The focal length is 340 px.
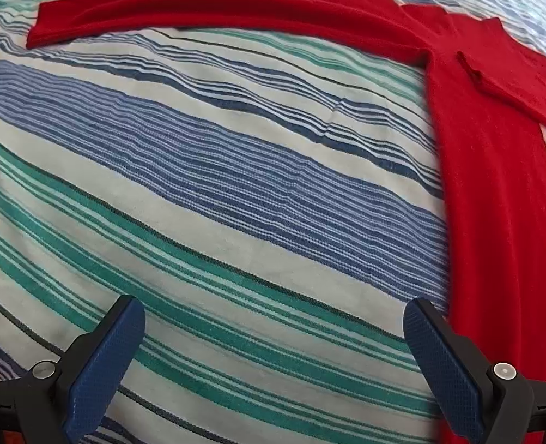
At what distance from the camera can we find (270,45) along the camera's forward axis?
211mm

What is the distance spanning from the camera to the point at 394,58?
0.762 feet

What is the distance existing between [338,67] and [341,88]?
2.5 cm

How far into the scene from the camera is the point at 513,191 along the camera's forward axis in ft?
0.55

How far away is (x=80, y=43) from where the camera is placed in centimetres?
19.1

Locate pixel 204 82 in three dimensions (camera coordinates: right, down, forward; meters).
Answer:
(-0.040, -0.080, 0.179)

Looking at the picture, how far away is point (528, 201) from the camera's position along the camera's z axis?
0.17 metres

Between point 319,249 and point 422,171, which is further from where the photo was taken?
point 422,171

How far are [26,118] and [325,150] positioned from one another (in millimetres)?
166

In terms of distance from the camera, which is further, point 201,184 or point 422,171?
point 422,171

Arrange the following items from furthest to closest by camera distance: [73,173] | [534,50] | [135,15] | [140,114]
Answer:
1. [534,50]
2. [135,15]
3. [140,114]
4. [73,173]

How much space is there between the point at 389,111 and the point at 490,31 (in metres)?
0.29

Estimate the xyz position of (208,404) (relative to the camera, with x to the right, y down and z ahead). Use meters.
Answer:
(-0.022, 0.063, 0.103)

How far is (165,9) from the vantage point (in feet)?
0.71

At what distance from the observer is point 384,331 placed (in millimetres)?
122

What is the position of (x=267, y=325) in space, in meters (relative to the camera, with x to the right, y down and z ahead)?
(-0.002, 0.037, 0.118)

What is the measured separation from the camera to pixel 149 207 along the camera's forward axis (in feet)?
0.43

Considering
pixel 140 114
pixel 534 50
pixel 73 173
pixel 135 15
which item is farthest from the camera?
pixel 534 50

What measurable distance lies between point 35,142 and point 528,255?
10.50 inches

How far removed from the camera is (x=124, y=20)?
0.21m

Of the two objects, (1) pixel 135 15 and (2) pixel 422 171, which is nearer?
(2) pixel 422 171

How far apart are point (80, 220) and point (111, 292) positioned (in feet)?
0.11
